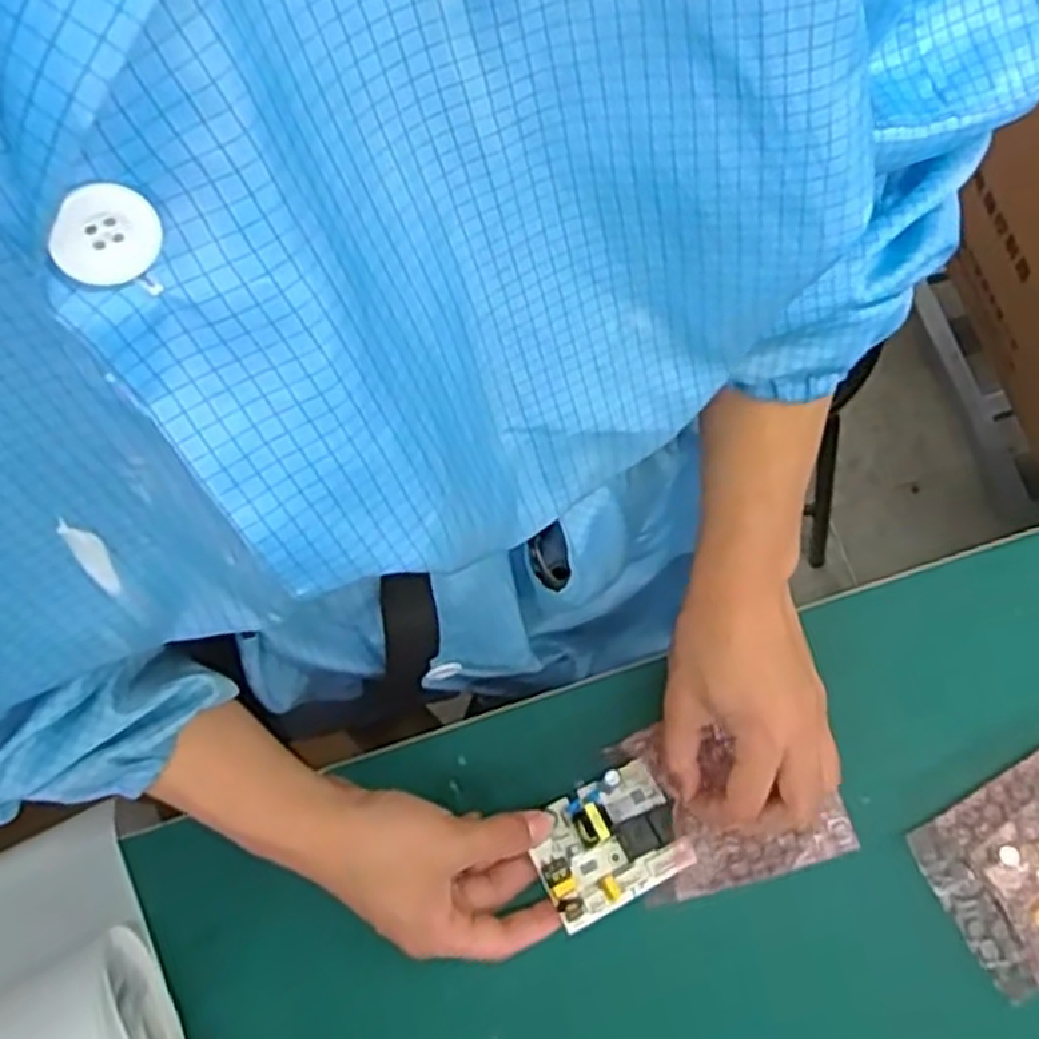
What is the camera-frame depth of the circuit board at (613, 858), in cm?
53.3
